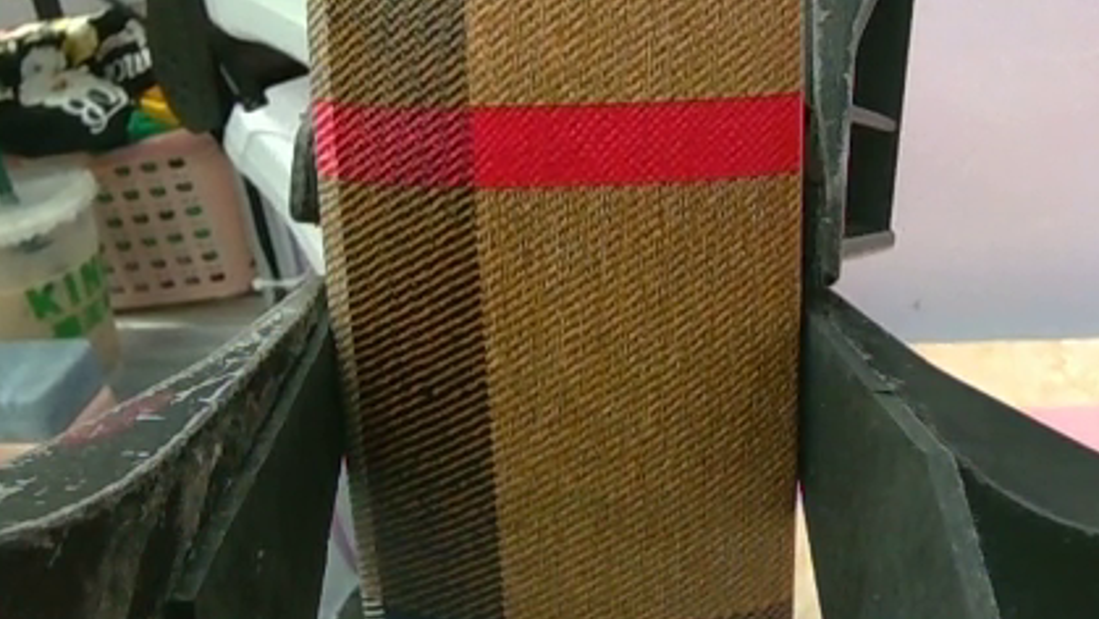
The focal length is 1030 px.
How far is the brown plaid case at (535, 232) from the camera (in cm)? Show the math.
True size: about 5.7 cm
Opposite edges: (326, 232), (798, 232)
Apparent size = 798 - 326 = 472 px
Depth = focal length * true size / apparent size = 1030 * 5.7 / 472 = 12.4 cm
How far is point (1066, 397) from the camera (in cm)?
68.6
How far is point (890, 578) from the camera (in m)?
0.10
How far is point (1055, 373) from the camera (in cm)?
71.0
